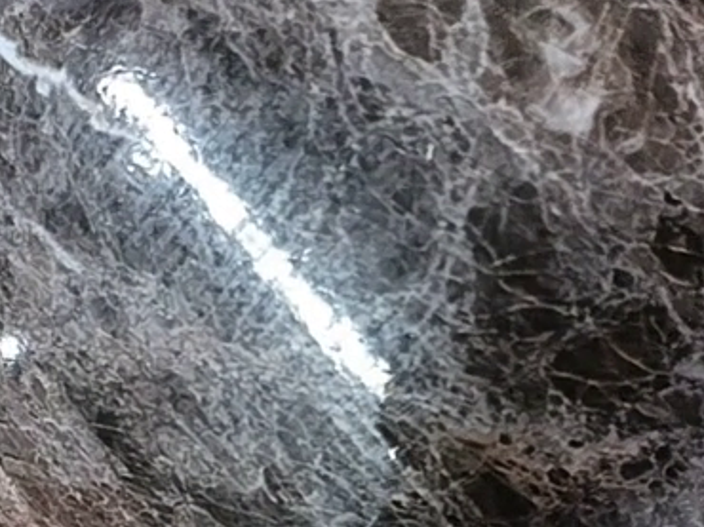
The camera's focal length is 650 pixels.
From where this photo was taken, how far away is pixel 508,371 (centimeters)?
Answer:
10.6 cm
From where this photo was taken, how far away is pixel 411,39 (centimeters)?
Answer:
9.9 cm
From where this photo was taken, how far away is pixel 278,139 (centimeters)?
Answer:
11.1 cm
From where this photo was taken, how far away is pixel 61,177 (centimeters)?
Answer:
13.1 cm
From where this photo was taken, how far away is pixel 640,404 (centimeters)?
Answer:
10.0 cm
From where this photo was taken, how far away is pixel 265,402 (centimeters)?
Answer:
12.6 cm
